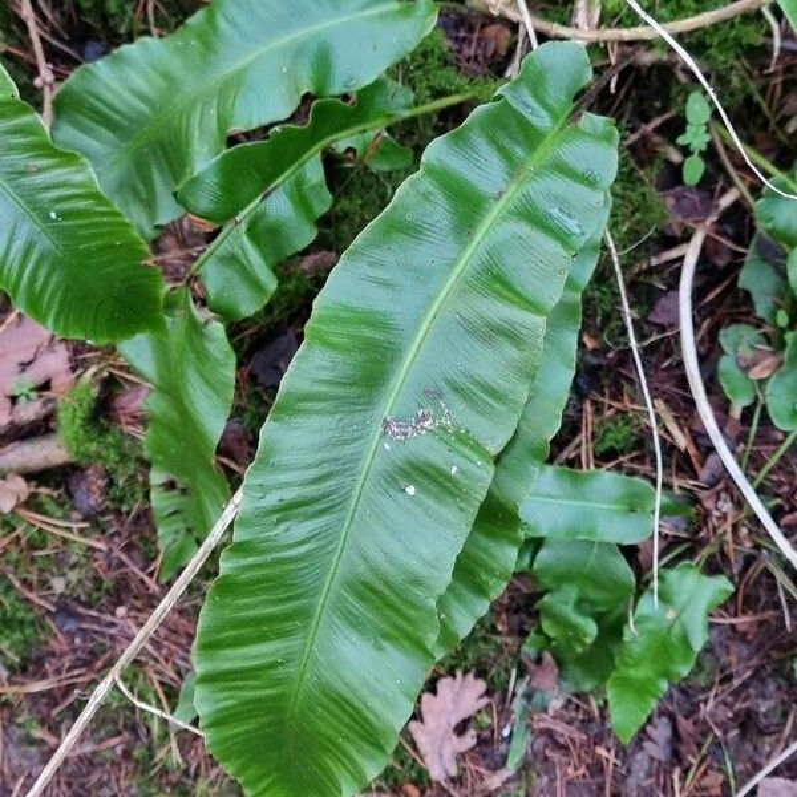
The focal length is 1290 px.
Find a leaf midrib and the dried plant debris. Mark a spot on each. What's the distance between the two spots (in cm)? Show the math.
Leaf midrib: at (397, 385), depth: about 50.5 cm
Dried plant debris: at (445, 723), depth: about 61.7 cm
Offset in the image plane: about 16.2 cm
Depth offset = 61.7 - 50.5 = 11.2 cm
Total distance = sqrt(offset in the image plane^2 + depth offset^2) = sqrt(16.2^2 + 11.2^2) = 19.7 cm
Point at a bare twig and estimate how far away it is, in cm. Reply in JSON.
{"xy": [647, 403], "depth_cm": 60.5}
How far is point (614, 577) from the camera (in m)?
0.60
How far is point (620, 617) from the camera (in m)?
0.61
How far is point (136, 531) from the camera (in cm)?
62.8
